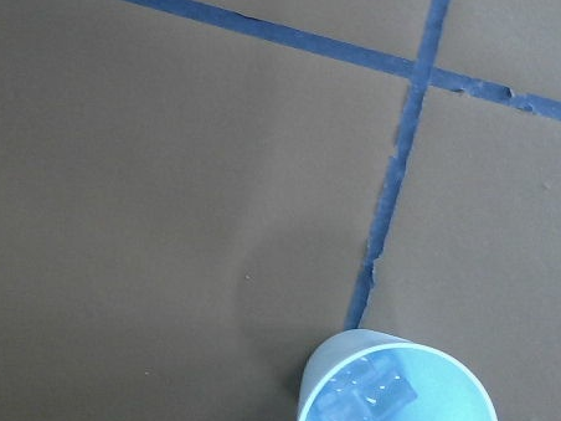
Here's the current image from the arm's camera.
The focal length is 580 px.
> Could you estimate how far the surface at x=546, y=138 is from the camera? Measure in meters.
approximately 0.304m
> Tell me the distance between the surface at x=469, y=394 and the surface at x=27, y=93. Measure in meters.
approximately 0.250m
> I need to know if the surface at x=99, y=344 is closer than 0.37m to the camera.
yes
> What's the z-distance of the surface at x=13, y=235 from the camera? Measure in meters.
approximately 0.291m
